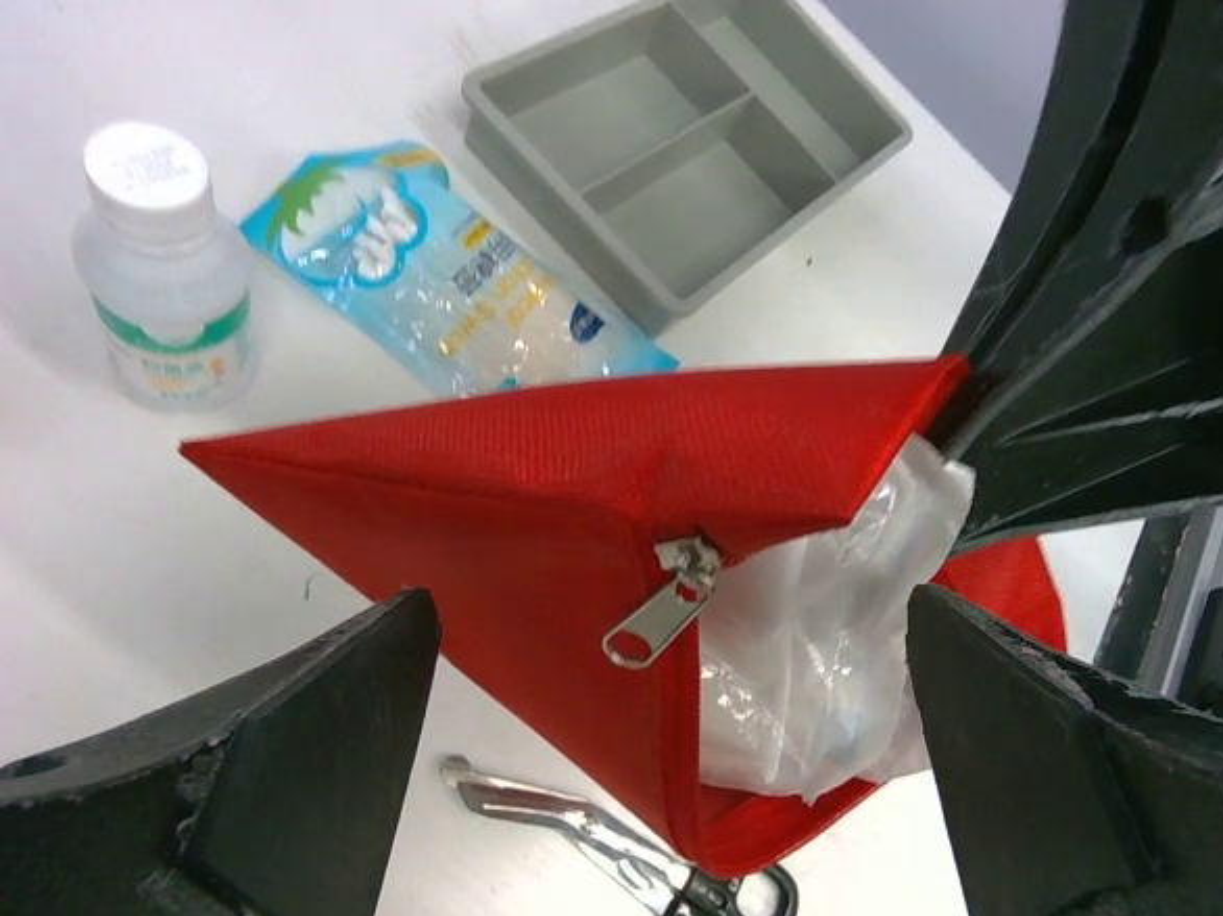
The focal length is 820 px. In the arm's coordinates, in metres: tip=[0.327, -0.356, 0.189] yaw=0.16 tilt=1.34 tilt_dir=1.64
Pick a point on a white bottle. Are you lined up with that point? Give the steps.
White bottle: at (163, 266)
Going straight down, the gripper lands at: (667, 604)
Error right in the picture ≈ -0.119 m
Error up in the picture ≈ 0.110 m
Picture right, in the arm's axes = (cos(yaw), sin(yaw)) = (cos(0.16), sin(0.16)) = (0.987, 0.159)
Picture up, in the arm's axes = (-sin(yaw), cos(yaw)) = (-0.159, 0.987)
Move = error right · picture right + error up · picture up = -0.119 · (0.987, 0.159) + 0.110 · (-0.159, 0.987) = (-0.135, 0.090) m
Target = tip + move = (0.327, -0.356) + (-0.135, 0.090) = (0.192, -0.266) m
Distance to move = √((-0.135)² + 0.090²) = 0.162 m
Lined up (within 0.02 m)? 0.162 ≥ 0.02, so no
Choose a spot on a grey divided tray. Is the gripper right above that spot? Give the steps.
Grey divided tray: at (652, 109)
Going straight down, the gripper lands at: (667, 604)
Error right in the picture ≈ 0.053 m
Error up in the picture ≈ 0.334 m
Picture right, in the arm's axes = (cos(yaw), sin(yaw)) = (cos(0.16), sin(0.16)) = (0.987, 0.159)
Picture up, in the arm's axes = (-sin(yaw), cos(yaw)) = (-0.159, 0.987)
Move = error right · picture right + error up · picture up = 0.053 · (0.987, 0.159) + 0.334 · (-0.159, 0.987) = (-0.001, 0.338) m
Target = tip + move = (0.327, -0.356) + (-0.001, 0.338) = (0.326, -0.018) m
Distance to move = √((-0.001)² + 0.338²) = 0.338 m
Lined up (within 0.02 m)? 0.338 ≥ 0.02, so no
